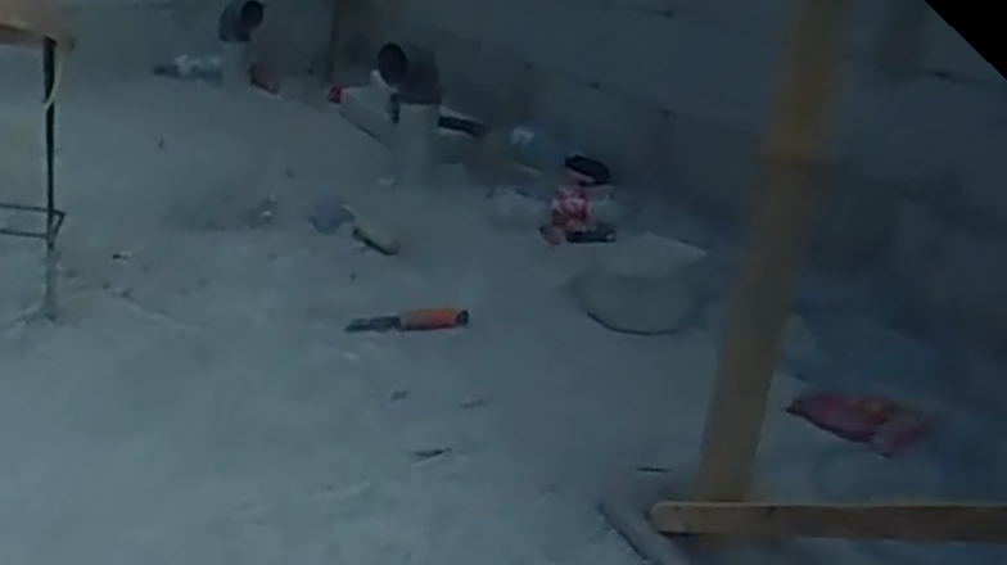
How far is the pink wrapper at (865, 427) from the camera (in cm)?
139.1
